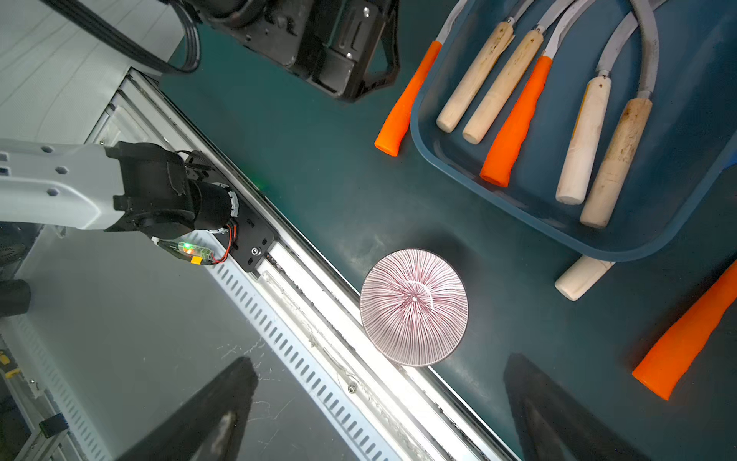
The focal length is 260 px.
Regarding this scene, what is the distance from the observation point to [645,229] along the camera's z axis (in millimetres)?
231

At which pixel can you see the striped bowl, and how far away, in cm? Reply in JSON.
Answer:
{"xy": [415, 308], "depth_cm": 30.5}

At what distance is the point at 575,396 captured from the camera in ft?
0.923

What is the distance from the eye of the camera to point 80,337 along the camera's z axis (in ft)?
1.505

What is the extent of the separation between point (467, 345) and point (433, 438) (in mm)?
113

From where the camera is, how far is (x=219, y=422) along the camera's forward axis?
82 mm

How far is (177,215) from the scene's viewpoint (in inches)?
11.04

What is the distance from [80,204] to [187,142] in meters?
0.243

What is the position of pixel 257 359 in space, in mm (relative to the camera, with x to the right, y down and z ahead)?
(-166, 178, 373)

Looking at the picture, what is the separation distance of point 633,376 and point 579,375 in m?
0.049

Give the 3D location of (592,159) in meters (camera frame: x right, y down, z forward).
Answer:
(0.222, -0.063, 0.259)

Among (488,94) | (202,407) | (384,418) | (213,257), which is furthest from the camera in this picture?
(213,257)

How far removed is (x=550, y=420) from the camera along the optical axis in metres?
0.074

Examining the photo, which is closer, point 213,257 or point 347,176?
point 347,176

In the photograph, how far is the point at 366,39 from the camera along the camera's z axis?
14.2cm

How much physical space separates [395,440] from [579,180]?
346mm

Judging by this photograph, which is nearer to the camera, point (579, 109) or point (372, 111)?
point (579, 109)

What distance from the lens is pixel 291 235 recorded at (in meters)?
0.372

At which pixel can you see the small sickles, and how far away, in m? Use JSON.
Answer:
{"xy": [515, 120], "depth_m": 0.287}
